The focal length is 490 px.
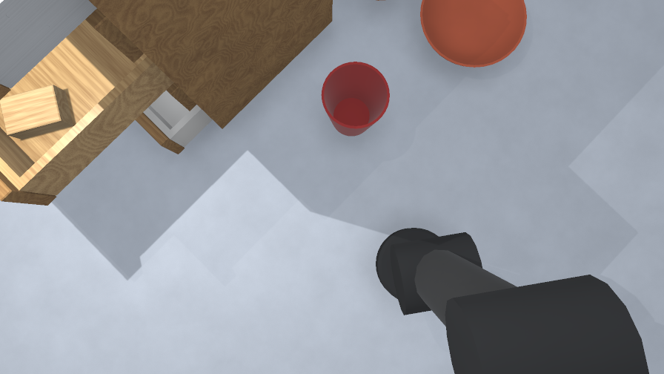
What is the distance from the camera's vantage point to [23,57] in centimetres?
30.9

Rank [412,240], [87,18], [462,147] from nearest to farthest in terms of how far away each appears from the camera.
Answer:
[87,18] → [412,240] → [462,147]

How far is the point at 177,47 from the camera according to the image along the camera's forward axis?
41.2cm

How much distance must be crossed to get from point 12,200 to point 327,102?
337 millimetres

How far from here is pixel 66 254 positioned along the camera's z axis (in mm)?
644

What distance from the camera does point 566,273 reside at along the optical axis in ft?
2.119

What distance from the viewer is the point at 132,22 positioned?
13.40 inches

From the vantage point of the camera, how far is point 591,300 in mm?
248

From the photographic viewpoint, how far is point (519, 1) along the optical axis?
2.111 feet

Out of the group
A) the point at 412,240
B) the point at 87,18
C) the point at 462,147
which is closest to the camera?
the point at 87,18

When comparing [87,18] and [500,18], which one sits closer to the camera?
[87,18]

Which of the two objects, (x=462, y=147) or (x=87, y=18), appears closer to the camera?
(x=87, y=18)

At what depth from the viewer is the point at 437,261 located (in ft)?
1.414

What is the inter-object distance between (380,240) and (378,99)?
0.184 m

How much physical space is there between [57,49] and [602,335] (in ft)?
1.708

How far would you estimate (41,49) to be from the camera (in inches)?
12.43

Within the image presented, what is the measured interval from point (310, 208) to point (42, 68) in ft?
1.114

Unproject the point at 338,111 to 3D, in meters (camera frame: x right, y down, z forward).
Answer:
(0.008, -0.101, 0.660)

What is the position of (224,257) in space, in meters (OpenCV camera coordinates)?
(-0.141, 0.093, 0.645)

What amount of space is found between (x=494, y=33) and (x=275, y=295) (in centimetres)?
46.1

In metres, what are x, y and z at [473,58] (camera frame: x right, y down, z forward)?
(0.190, -0.173, 0.660)

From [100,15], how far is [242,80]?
9.91 inches

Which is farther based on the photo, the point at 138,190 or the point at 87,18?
the point at 138,190
